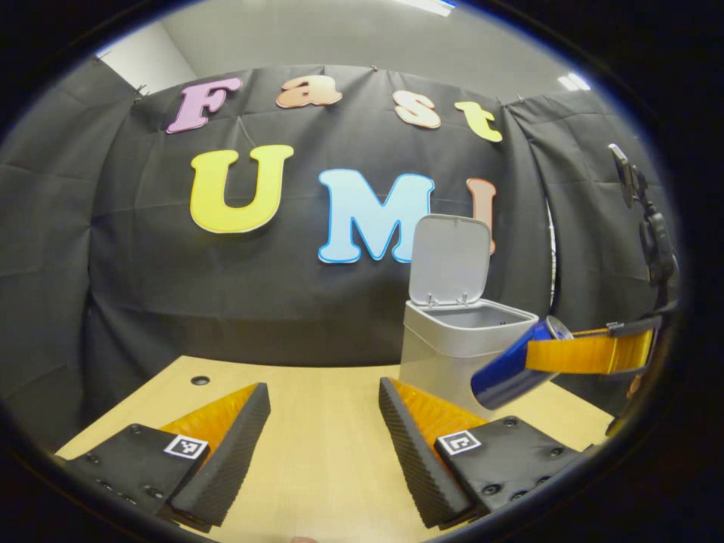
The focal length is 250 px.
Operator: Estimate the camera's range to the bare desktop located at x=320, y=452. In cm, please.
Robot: 32.3 cm.
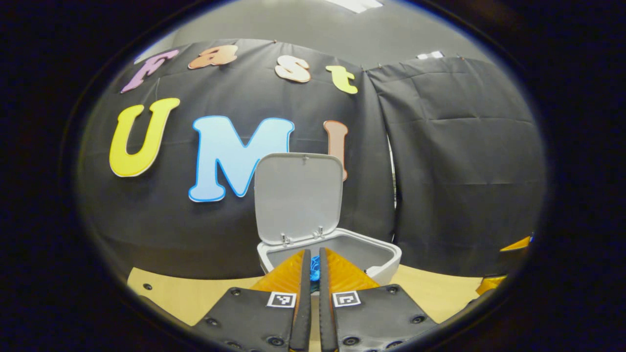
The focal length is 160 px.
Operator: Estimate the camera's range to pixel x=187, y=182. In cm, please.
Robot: 36.8 cm.
